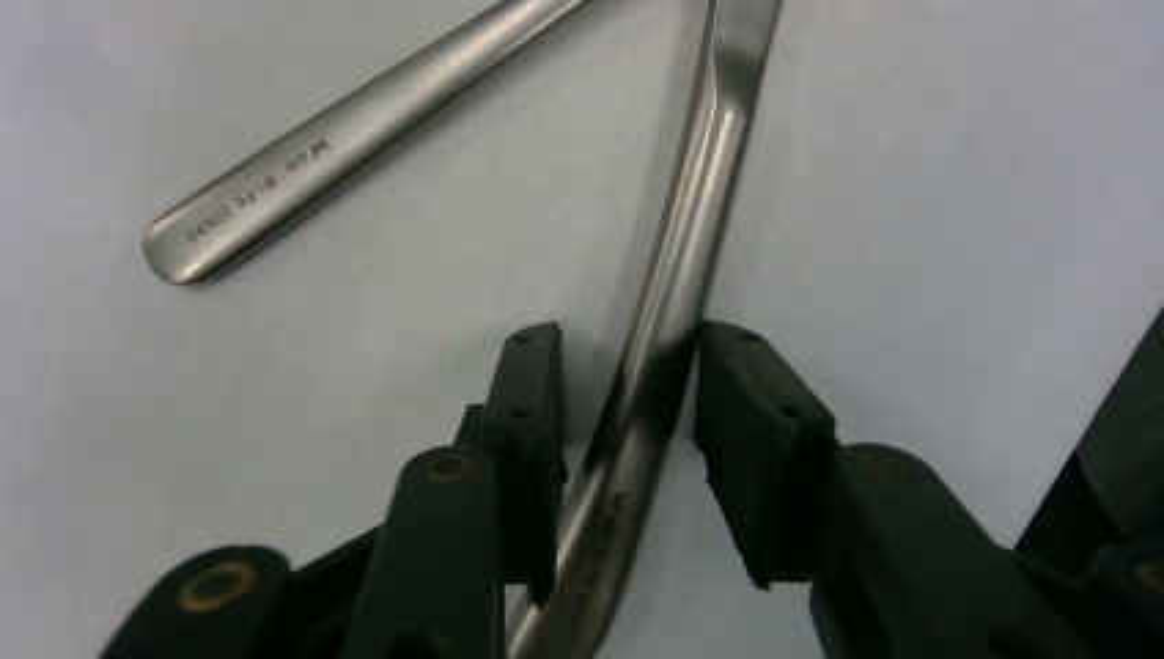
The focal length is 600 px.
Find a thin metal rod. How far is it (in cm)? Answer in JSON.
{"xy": [248, 204], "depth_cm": 10.4}
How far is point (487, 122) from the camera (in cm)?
10.5
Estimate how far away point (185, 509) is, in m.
0.110
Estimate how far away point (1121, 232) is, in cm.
10.8
